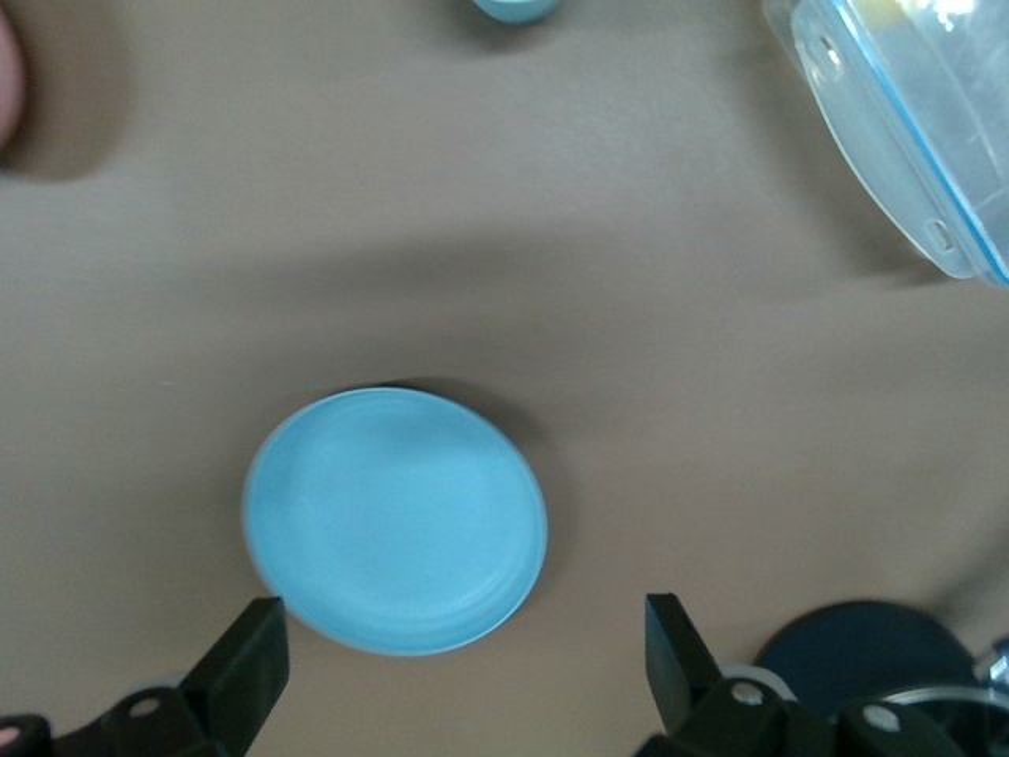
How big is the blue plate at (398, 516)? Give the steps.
Real size ~ 20.6 cm
Opposite edges: (245, 521), (546, 521)
Size in the image = 546 - 245 = 301 px
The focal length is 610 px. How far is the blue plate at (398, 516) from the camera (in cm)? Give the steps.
Depth = focal length * real size / size in the image = 610 * 20.6 / 301 = 41.7 cm
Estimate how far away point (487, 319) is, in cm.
38.4
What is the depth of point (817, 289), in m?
0.37
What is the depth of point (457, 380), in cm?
39.7
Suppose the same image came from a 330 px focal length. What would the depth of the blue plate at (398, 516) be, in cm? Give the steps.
Depth = focal length * real size / size in the image = 330 * 20.6 / 301 = 22.6 cm
